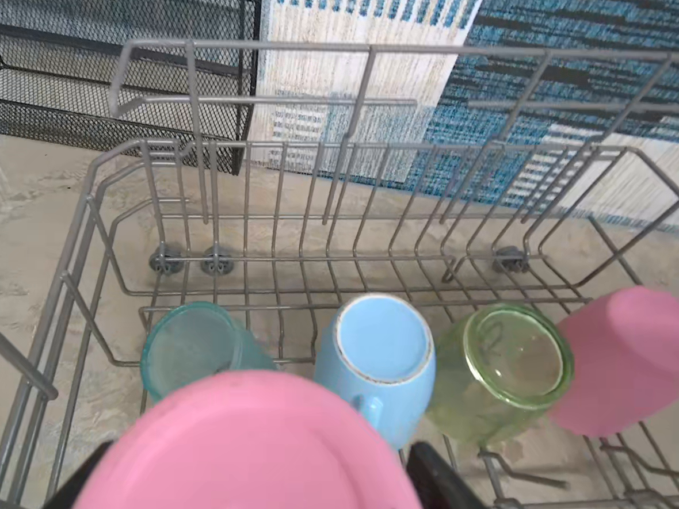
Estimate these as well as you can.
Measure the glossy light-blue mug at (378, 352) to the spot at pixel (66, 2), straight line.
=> 46.2cm
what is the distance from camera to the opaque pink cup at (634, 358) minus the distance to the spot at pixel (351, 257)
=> -17.0cm
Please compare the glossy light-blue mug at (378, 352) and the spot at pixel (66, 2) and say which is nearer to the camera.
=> the glossy light-blue mug at (378, 352)
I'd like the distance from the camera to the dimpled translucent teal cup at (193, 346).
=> 19.8cm
